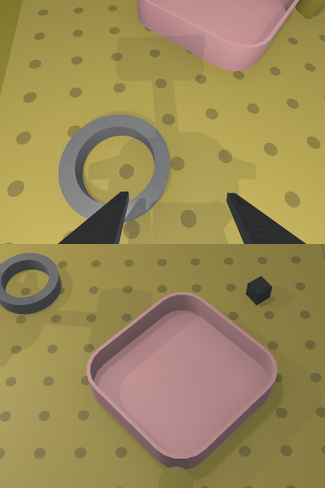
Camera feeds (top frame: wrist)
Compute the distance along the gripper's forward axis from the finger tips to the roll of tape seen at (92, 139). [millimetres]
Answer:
89
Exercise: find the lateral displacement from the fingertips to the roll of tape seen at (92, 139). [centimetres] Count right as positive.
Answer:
-8.4
